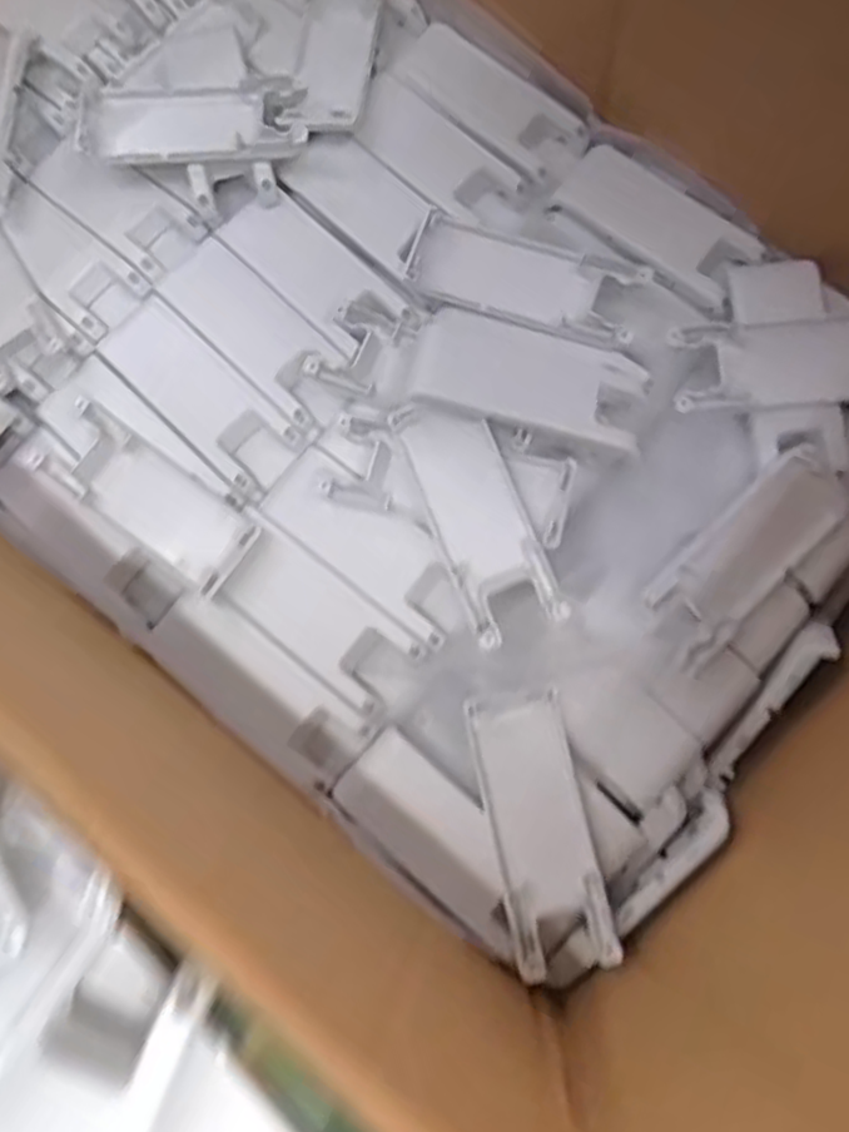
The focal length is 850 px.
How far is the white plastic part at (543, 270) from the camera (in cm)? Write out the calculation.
Endpoints: (403, 269), (629, 330)
True size ≈ 10.6 cm
Size in pixels = √((629 - 403)² + (330 - 269)²) = 234 px
Depth = focal length × true size / size in pixels = 850 × 10.6 / 234 = 38.5 cm
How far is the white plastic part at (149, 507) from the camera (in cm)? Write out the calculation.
Endpoints: (76, 407), (254, 544)
True size ≈ 9.6 cm
Size in pixels = √((254 - 76)² + (544 - 407)²) = 225 px
Depth = focal length × true size / size in pixels = 850 × 9.6 / 225 = 36.3 cm
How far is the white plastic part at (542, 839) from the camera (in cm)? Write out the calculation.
Endpoints: (479, 703), (542, 983)
True size ≈ 11.4 cm
Size in pixels = √((542 - 479)² + (983 - 703)²) = 287 px
Depth = focal length × true size / size in pixels = 850 × 11.4 / 287 = 33.8 cm
